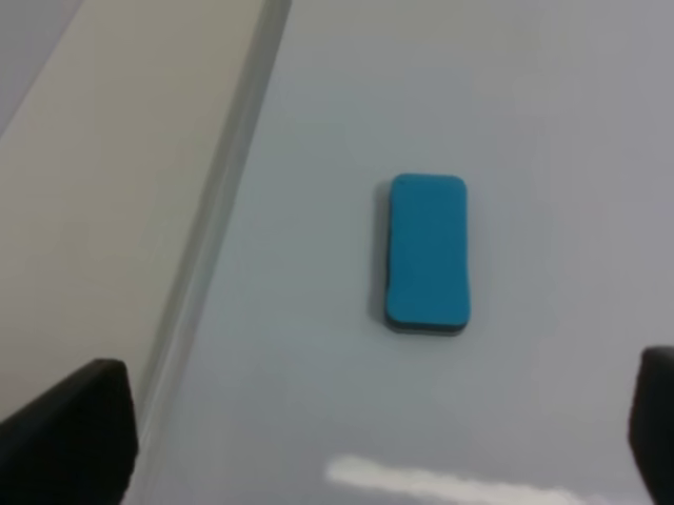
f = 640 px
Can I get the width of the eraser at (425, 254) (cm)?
5.2 centimeters.
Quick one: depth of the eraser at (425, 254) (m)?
0.408 meters.
